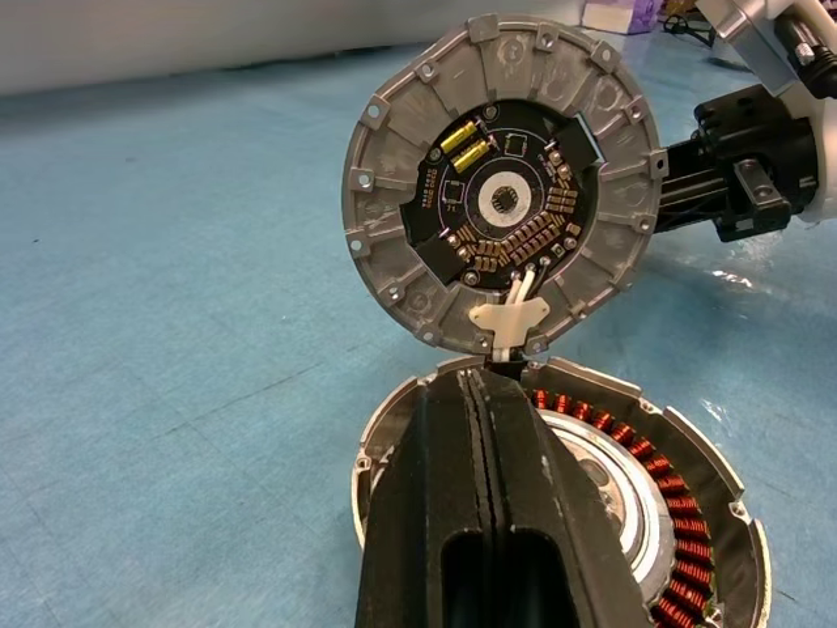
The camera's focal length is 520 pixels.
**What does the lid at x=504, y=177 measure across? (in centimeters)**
9 centimeters

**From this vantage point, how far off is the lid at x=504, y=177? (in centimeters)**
14 centimeters

